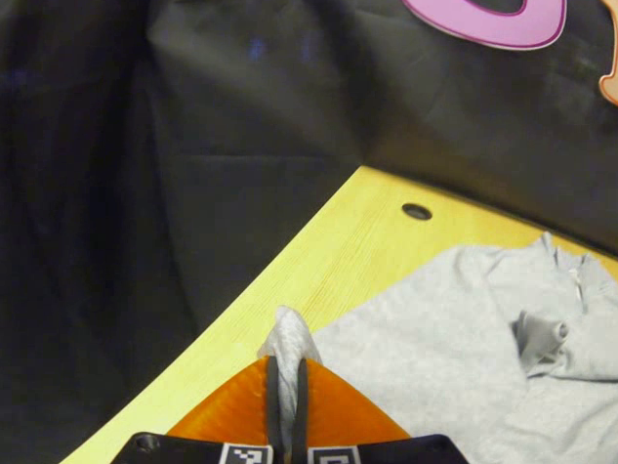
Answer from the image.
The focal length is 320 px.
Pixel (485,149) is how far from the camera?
48.6 cm or so.
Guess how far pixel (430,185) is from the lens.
Depth: 58.2 cm.
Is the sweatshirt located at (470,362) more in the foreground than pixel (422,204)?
Yes.
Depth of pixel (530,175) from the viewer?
I'd estimate 47.3 cm.
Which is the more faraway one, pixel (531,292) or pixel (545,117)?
That would be pixel (545,117).
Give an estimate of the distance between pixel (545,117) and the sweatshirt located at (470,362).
approx 47.4 cm
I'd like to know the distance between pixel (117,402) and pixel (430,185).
Close to 92.5 cm.
